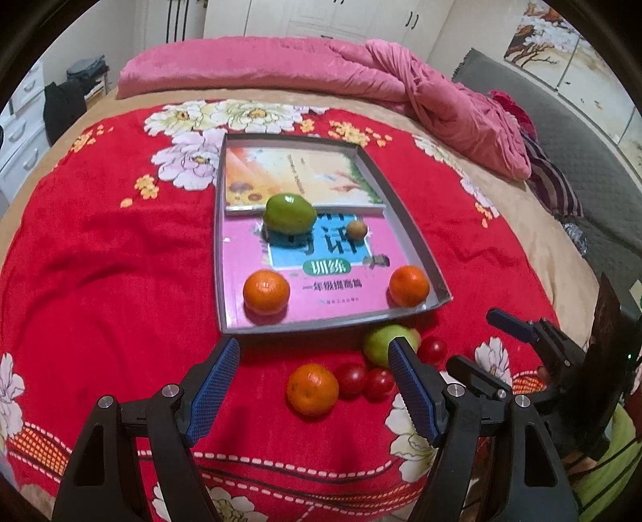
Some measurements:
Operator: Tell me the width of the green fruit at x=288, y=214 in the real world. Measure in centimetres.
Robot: About 5.2 cm across.
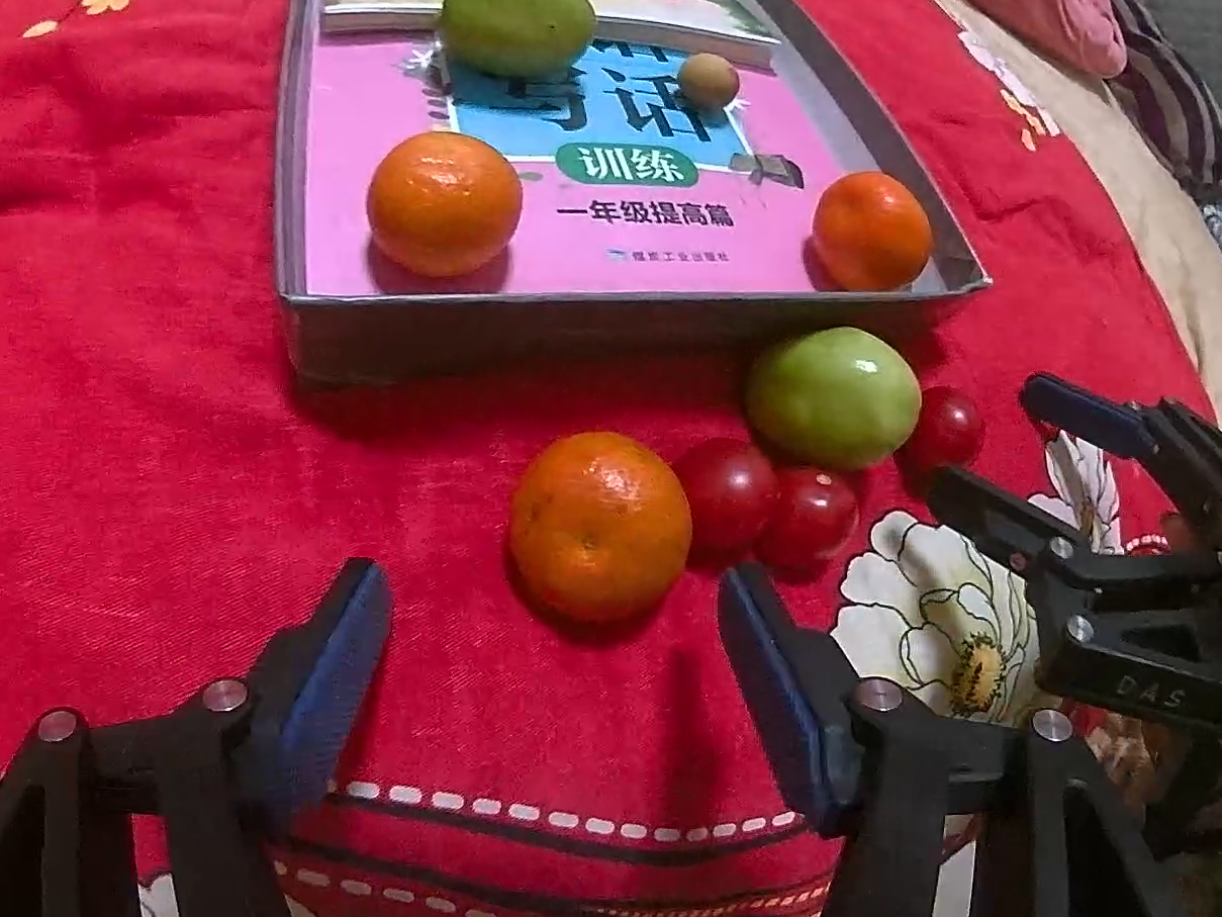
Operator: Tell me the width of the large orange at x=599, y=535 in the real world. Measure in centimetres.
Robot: About 3.9 cm across.
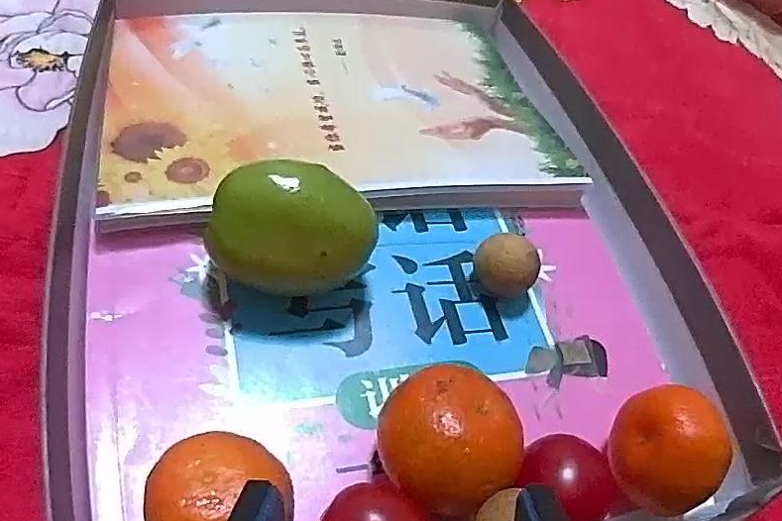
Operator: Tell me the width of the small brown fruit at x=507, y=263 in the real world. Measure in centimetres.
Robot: About 2.4 cm across.
